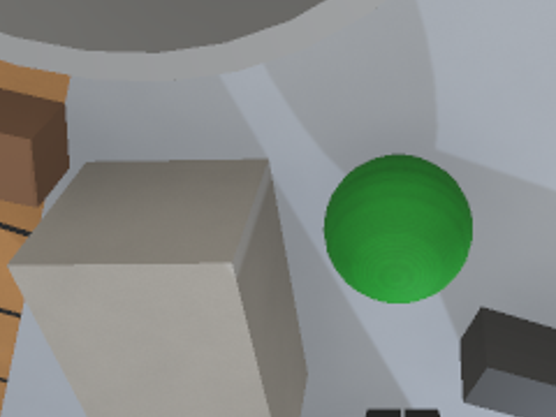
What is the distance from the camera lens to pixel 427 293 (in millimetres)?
174

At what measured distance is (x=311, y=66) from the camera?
18.5 centimetres

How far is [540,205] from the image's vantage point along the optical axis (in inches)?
7.71

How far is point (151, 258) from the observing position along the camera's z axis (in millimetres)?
172

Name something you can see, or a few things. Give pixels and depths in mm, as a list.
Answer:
- cube (5, 144): 190 mm
- block (531, 371): 204 mm
- ball (397, 228): 164 mm

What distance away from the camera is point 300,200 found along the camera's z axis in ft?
0.694

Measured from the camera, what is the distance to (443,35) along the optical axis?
0.564 feet
